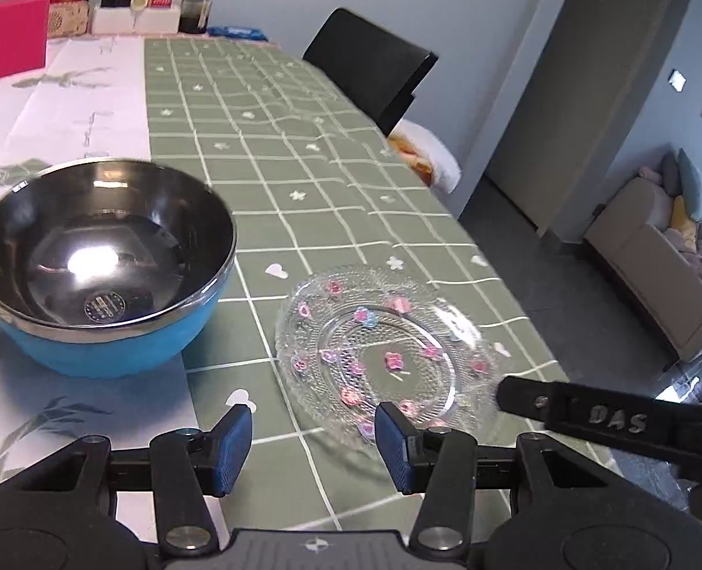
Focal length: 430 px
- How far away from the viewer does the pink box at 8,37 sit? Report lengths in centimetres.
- The depth is 38.4 centimetres.
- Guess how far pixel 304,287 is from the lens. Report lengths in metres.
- I'd estimate 0.283 metres.
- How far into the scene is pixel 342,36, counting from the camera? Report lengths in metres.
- Close to 0.725 metres.
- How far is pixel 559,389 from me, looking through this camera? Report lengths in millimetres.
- Roughly 141 millimetres.
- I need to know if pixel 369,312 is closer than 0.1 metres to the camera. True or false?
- false
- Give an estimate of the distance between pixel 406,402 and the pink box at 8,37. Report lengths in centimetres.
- Around 68.2 centimetres, point to point.
